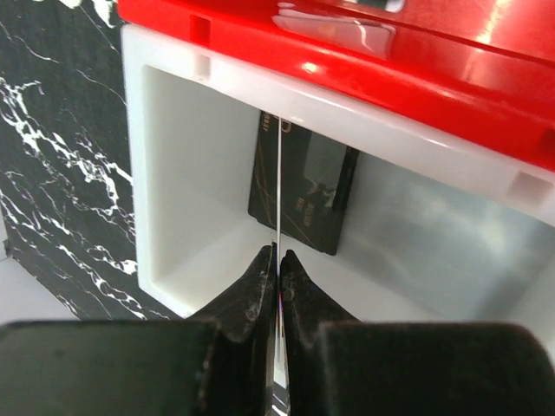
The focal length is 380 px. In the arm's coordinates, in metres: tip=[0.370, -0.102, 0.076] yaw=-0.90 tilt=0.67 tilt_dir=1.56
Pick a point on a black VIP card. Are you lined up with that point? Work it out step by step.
Black VIP card: at (317, 160)
Spot straight below the gripper: (334, 205)
Error right in the image: about -0.010 m
Error up in the image: about 0.022 m
Image right, in the arm's axes = (cos(yaw), sin(yaw)) = (cos(-0.90), sin(-0.90)) = (0.622, -0.783)
Image up, in the arm's axes = (-sin(yaw), cos(yaw)) = (0.783, 0.622)
Move = error right * image right + error up * image up = -0.010 * (0.622, -0.783) + 0.022 * (0.783, 0.622) = (0.011, 0.022) m
New position = tip + move = (0.370, -0.102) + (0.011, 0.022) = (0.381, -0.080) m
Length of the move = sqrt(0.011^2 + 0.022^2) = 0.025 m
Lined up (within 0.02 m)? 0.025 >= 0.02, so no
